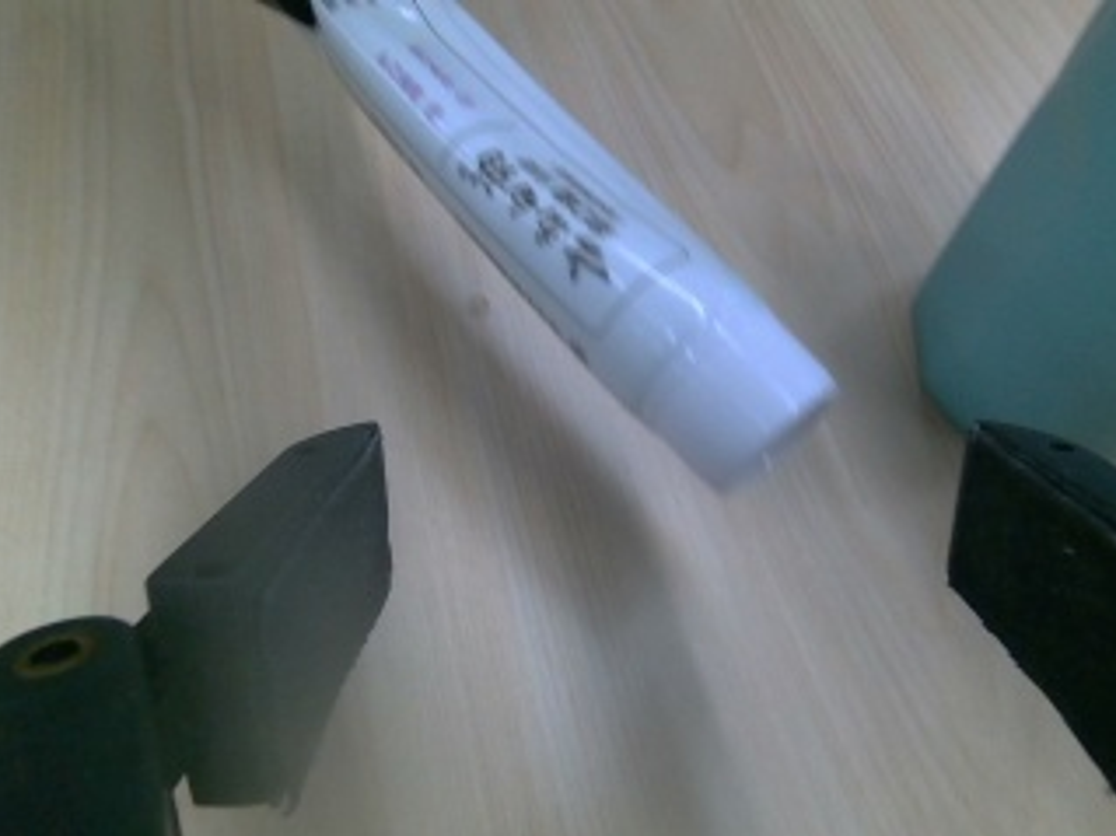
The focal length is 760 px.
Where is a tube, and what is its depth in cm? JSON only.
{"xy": [631, 288], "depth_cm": 11.9}
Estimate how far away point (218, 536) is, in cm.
7.1
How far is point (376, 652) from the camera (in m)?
0.161
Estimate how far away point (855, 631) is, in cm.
17.5
